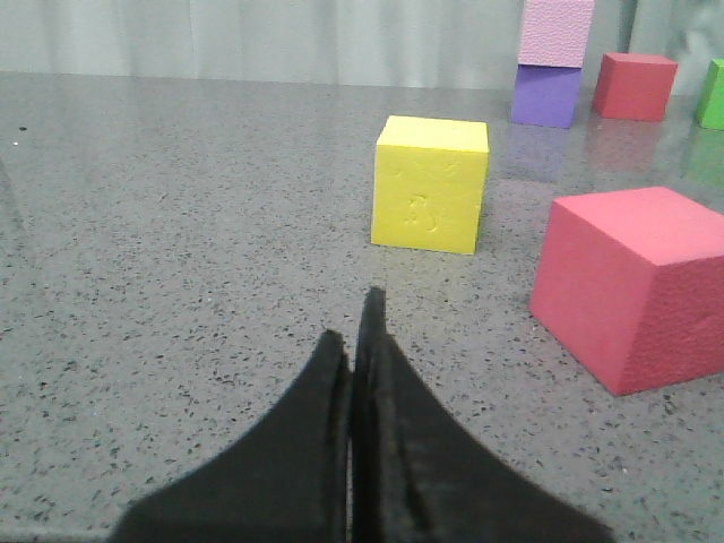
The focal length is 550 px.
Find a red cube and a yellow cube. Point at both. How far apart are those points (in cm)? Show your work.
Red cube: pixel (634, 284), depth ≈ 20.2 cm
Yellow cube: pixel (431, 182), depth ≈ 30.2 cm
Gap across the image ≈ 7.8 cm
Depth gap = 30.2 − 20.2 = 10.0 cm
Distance = √(gap across the image² + depth gap²) = √(7.8² + 10.0²) = 12.7 cm
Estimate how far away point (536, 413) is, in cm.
20.8
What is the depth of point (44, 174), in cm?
41.0
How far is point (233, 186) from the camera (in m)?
0.400
